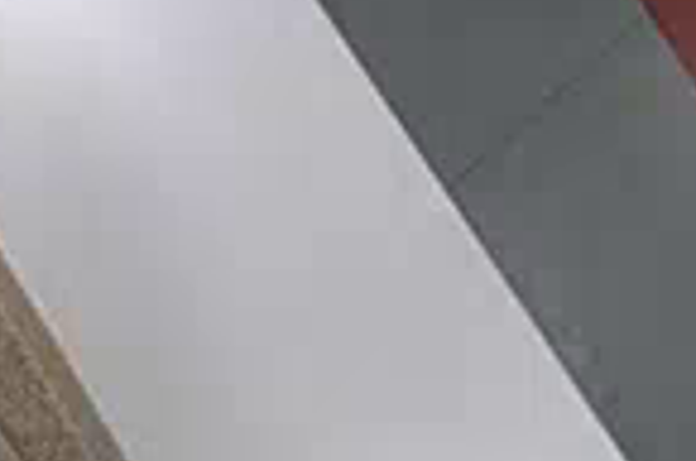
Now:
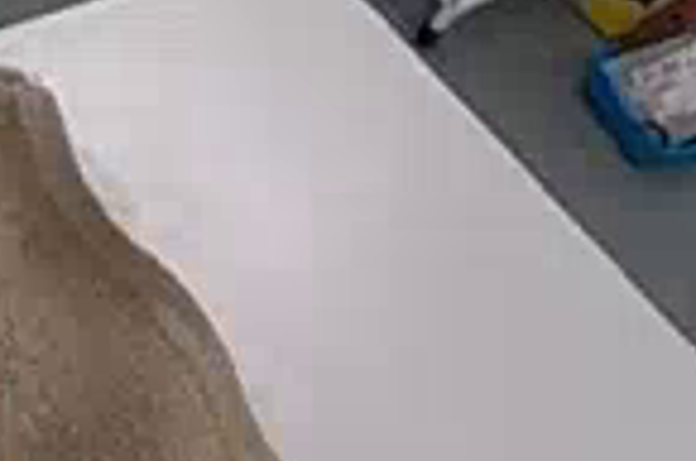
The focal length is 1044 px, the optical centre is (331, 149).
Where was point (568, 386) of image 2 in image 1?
[269, 150]
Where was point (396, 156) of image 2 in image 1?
out of view
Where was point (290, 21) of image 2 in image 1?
out of view
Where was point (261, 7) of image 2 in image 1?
out of view
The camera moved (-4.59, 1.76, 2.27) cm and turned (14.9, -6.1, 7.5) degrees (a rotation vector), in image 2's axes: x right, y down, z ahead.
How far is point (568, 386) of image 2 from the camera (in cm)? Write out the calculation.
In image 1: (269, 150)
Lens distortion: small
With the camera's turn undone = (269, 150) rotated by (-14.9, 6.1, -7.5) degrees = (399, 428)
Parallax in x = 399 - 568 = -169 px
Pixels from centre = 399 - 331 = 68 px
Depth = (focal length * move right - pixels from centre * move ahead) / parallax = (1044 * (-4.59) - 68 * 2.27) / (-169) = (-4791.96 - 154.36) / (-169) = -4946.32 / (-169) = 29.3 cm
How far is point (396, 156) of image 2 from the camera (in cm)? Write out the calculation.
In image 1: out of view, so can't triangulate
Depth by eye ≈ 31.7 cm
